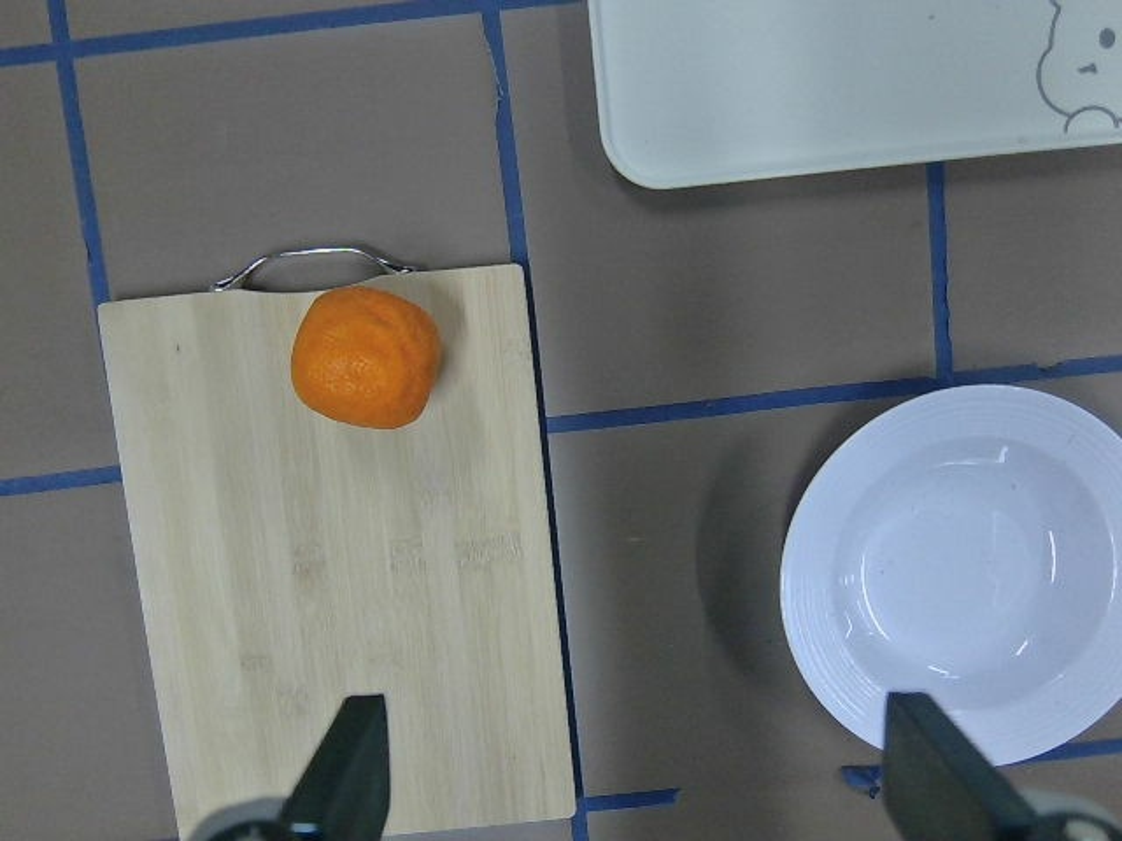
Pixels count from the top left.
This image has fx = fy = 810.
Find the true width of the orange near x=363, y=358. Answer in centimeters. Approximately 7.1 cm.
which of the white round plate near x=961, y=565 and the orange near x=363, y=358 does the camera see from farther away The white round plate.
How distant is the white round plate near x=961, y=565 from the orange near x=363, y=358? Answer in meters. Approximately 0.364 m.
